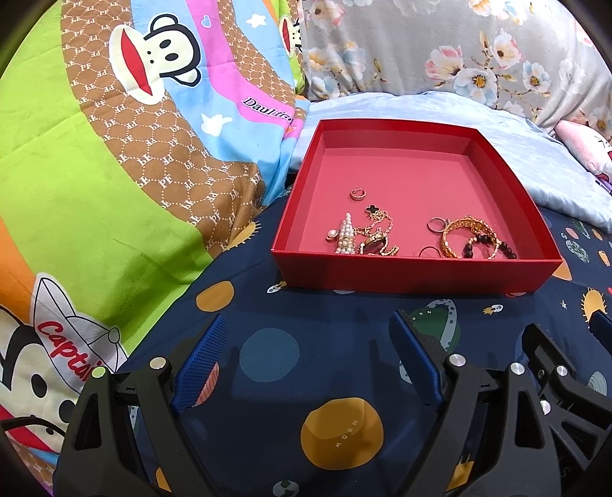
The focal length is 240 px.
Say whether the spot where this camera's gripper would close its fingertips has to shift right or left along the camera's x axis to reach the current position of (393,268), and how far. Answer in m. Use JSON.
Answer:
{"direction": "right", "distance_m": 0.057}

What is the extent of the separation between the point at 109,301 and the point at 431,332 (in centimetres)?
24.4

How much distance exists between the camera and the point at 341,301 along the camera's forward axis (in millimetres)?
171

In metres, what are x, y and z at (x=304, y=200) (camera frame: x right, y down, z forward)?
(-0.002, -0.047, 0.231)

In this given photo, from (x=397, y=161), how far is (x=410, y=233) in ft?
0.431

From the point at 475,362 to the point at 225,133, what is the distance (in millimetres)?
414

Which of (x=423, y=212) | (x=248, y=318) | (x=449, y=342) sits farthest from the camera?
(x=423, y=212)

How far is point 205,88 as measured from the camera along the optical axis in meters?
0.329

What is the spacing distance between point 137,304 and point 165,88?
0.307 metres

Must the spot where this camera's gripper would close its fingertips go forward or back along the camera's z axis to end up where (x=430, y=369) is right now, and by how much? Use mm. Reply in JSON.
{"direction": "back", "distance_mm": 64}

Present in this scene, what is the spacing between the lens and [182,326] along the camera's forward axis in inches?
6.52

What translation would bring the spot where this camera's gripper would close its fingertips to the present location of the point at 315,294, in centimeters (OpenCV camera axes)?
(0.8, 0.1, 5.0)

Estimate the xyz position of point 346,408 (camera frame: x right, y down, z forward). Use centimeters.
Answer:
(2.3, 9.1, 11.1)

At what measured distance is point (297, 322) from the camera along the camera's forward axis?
162 millimetres

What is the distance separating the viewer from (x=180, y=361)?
71 millimetres

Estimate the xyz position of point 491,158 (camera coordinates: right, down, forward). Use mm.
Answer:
(238, -115, 216)

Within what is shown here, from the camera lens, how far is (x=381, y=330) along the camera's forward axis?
14.7cm

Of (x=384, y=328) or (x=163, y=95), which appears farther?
(x=163, y=95)

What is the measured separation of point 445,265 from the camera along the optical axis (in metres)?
0.132

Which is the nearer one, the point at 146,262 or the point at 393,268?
the point at 393,268

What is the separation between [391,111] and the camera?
24.47 inches

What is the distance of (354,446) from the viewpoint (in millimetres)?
91

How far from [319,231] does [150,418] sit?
0.204m

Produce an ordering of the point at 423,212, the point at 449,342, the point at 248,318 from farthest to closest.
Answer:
1. the point at 423,212
2. the point at 248,318
3. the point at 449,342

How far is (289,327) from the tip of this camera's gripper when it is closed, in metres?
0.038

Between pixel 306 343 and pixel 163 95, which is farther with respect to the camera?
pixel 163 95

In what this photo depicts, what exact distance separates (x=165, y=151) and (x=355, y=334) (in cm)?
27.6
